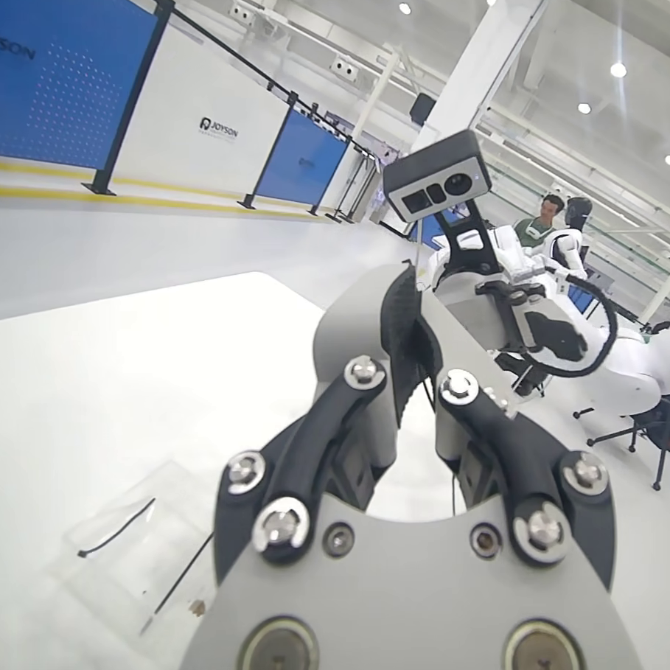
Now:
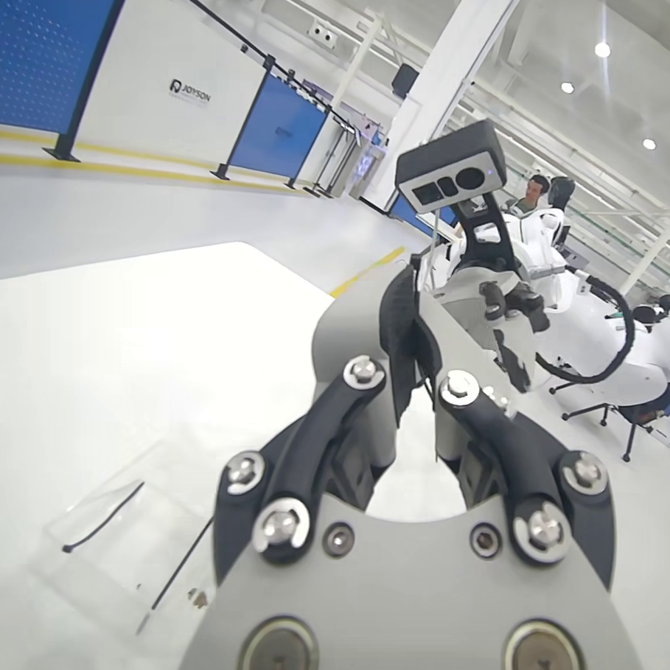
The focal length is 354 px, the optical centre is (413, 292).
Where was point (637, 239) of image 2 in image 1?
[663, 257]
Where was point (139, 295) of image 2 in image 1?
[161, 324]
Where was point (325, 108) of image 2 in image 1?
[346, 138]
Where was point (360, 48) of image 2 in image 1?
[379, 80]
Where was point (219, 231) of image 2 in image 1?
[244, 257]
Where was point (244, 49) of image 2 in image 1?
[269, 87]
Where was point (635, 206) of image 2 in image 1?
[659, 223]
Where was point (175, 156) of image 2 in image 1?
[205, 187]
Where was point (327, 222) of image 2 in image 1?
[348, 246]
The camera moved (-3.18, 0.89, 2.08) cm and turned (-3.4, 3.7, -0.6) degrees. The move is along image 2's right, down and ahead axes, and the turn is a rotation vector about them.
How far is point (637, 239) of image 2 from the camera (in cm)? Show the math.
In image 1: (663, 257)
Lens distortion: small
Without the rotation = (663, 257) rotated by (3.4, -3.7, 0.6) degrees = (632, 240)
Parallax in x = 632 - 637 = -5 px, too small to triangulate
Depth: about 522.1 cm
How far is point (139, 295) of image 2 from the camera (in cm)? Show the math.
In image 1: (161, 324)
Lens distortion: too large to triangulate
Depth: about 44.5 cm
